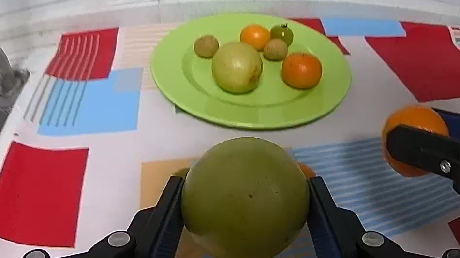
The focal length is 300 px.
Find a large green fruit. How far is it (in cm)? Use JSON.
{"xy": [244, 199], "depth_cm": 8.9}
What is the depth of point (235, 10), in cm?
40.5
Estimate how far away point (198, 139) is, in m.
0.256
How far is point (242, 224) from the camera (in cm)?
8.7
